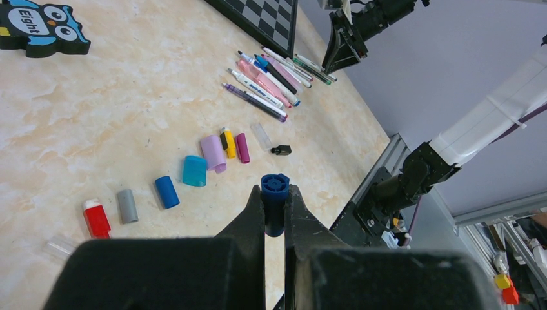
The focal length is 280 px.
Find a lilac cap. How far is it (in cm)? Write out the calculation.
Location: (211, 145)
Endpoints: (209, 135), (219, 173)
Span in pixels = sqrt((219 - 209)^2 + (173 - 135)^2) = 39 px
Physical span: about 4.7 cm
Depth = focal length * physical span / span in pixels = 280 * 4.7 / 39 = 33.7 cm
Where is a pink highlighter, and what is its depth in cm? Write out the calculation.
Location: (249, 70)
Endpoints: (238, 61), (287, 99)
Span in pixels = sqrt((287 - 238)^2 + (99 - 61)^2) = 62 px
Physical span: about 10.7 cm
Depth = focal length * physical span / span in pixels = 280 * 10.7 / 62 = 48.3 cm
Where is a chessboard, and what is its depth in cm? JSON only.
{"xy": [264, 17], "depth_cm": 54.6}
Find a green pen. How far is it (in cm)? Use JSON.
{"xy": [297, 61], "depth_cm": 59.4}
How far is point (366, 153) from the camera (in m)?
0.624
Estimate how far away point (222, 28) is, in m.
0.476
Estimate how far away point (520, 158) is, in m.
0.665
